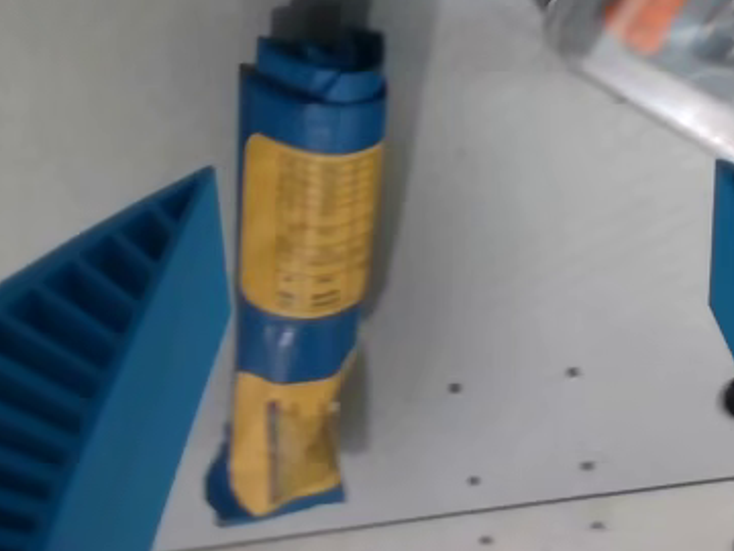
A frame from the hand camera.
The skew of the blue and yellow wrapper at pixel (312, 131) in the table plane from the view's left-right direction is 84 degrees.
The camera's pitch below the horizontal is 58 degrees.
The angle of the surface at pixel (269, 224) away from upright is 55 degrees.
